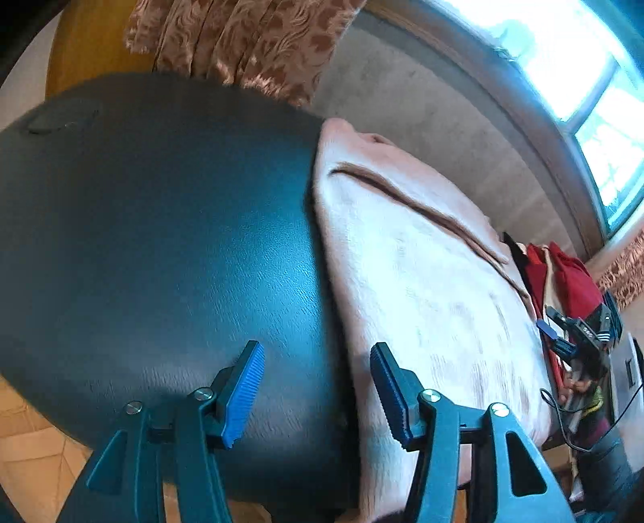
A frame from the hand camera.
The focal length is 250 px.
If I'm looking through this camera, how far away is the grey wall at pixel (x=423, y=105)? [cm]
about 48.5 centimetres
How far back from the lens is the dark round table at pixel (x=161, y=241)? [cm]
about 14.0 centimetres
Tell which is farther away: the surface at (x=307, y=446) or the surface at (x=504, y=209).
the surface at (x=504, y=209)
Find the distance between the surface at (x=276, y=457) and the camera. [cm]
about 10.2 centimetres
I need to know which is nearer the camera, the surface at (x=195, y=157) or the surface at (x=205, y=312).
the surface at (x=205, y=312)
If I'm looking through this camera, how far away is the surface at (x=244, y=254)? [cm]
about 16.5 centimetres
